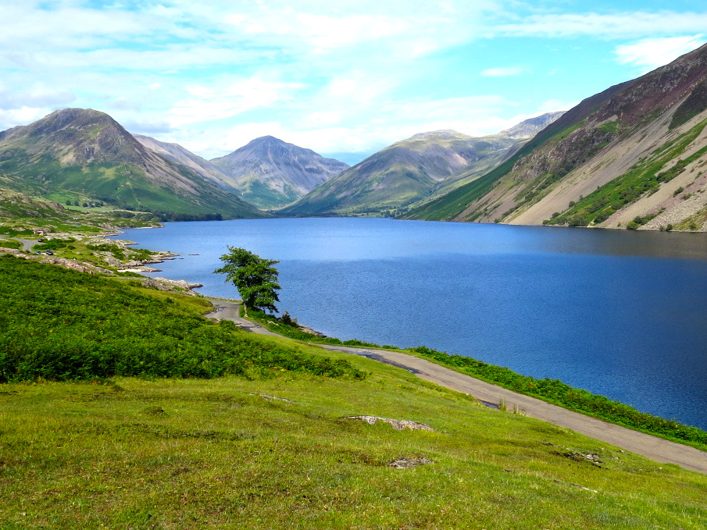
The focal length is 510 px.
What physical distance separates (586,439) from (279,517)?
3052 centimetres

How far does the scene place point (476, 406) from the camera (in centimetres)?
4522

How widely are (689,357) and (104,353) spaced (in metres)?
68.6

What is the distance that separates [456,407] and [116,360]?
1005 inches

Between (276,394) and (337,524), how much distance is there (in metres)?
20.1

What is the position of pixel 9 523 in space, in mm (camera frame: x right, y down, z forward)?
(-8591, 6471, 14095)

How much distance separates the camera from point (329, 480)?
19.8 metres

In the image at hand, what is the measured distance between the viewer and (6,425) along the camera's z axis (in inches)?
812

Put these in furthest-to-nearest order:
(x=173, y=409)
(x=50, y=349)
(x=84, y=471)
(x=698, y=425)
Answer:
(x=698, y=425) → (x=50, y=349) → (x=173, y=409) → (x=84, y=471)

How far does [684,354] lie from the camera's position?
6757 cm

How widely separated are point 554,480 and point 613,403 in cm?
3184

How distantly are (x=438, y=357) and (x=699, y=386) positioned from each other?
99.3 ft

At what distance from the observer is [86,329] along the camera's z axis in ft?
130

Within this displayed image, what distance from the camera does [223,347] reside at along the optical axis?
46.1 meters

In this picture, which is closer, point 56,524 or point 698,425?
point 56,524

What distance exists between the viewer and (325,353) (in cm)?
5953

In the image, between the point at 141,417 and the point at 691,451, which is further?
the point at 691,451

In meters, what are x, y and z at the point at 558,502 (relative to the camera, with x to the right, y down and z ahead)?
(8.24, 9.46, 20.73)

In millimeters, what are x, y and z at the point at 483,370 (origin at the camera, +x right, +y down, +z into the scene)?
(16132, 12828, 62870)

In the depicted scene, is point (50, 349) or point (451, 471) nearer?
point (451, 471)

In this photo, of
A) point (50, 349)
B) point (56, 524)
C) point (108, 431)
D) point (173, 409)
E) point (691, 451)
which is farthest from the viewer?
point (691, 451)

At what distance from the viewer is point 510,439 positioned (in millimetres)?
32975

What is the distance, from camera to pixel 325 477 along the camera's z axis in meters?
20.1
